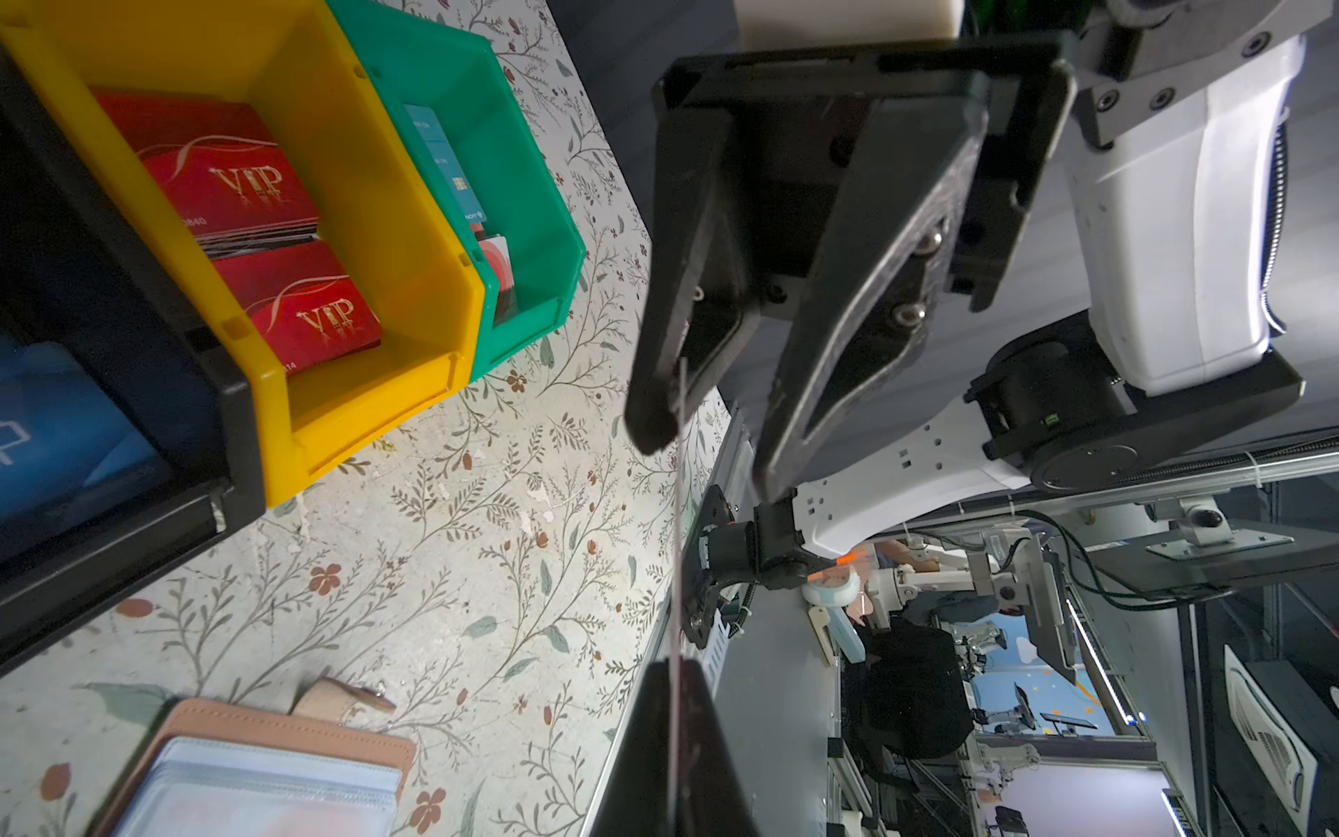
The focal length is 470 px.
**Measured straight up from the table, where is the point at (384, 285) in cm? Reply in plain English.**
It's 2.6 centimeters up.

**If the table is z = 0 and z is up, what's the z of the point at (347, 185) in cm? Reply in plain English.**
It's 4.2 centimeters up.

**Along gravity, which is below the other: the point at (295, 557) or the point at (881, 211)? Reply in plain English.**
It's the point at (295, 557).

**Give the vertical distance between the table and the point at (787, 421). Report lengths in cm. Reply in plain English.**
It's 24.1 centimeters up.

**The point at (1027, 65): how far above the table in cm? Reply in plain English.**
Its height is 30.0 centimeters.

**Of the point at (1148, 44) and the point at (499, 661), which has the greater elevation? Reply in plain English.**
The point at (1148, 44) is higher.

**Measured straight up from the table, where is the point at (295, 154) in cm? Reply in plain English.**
Its height is 2.2 centimeters.

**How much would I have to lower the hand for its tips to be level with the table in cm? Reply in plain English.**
I'd estimate 20.7 centimeters.

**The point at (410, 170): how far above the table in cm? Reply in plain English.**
It's 7.8 centimeters up.

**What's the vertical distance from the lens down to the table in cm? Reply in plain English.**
It's 26.3 centimeters up.

